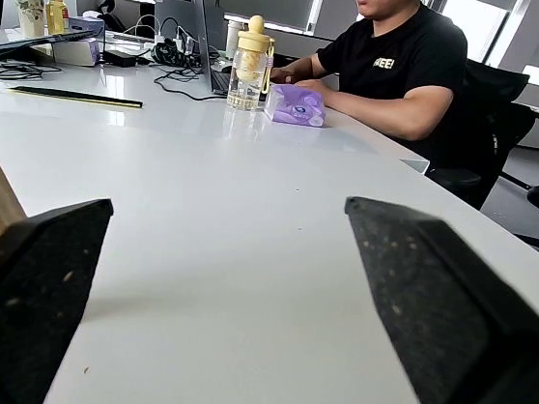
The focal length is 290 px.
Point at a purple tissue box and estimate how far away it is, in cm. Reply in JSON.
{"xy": [295, 104], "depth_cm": 63.5}
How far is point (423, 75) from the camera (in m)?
0.756
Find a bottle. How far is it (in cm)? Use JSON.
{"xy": [249, 82], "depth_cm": 65.2}
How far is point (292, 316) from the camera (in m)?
0.203
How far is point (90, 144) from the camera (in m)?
0.376
